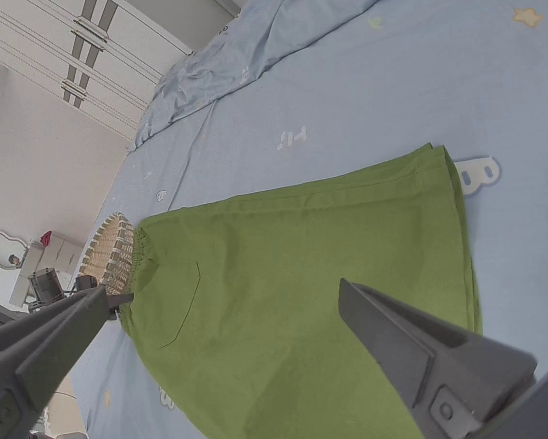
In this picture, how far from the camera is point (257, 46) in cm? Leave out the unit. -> 46.8
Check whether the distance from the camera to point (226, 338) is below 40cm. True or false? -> True.
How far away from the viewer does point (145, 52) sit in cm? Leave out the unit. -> 108.1
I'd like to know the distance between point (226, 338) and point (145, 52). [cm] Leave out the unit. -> 149.3
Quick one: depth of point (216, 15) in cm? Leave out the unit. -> 116.7
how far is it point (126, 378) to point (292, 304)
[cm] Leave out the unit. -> 37.7
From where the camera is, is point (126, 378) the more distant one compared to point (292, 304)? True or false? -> True.
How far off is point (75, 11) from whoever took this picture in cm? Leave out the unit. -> 77.0
